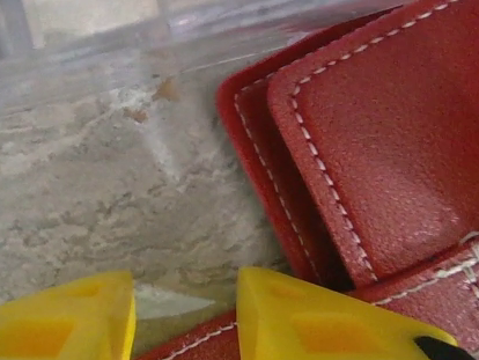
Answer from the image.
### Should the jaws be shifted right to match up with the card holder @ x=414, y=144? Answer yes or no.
yes

